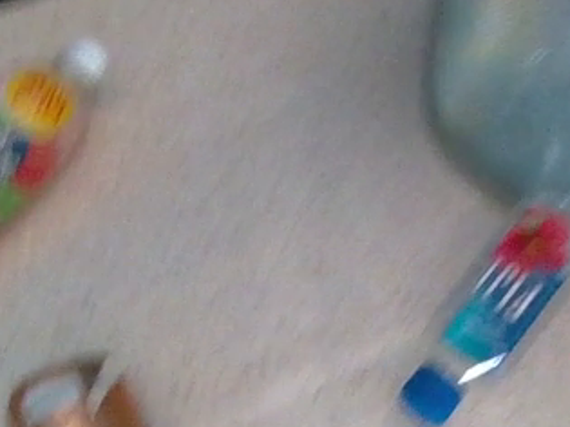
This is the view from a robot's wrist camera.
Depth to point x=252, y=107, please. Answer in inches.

Approximately 20.9 in

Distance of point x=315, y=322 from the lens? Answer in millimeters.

Approximately 444 mm

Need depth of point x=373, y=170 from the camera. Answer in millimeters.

Approximately 500 mm

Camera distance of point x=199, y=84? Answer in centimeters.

Approximately 54.2 cm

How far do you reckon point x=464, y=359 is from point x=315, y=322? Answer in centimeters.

Approximately 9.5 cm

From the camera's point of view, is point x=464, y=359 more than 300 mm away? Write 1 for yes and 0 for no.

1

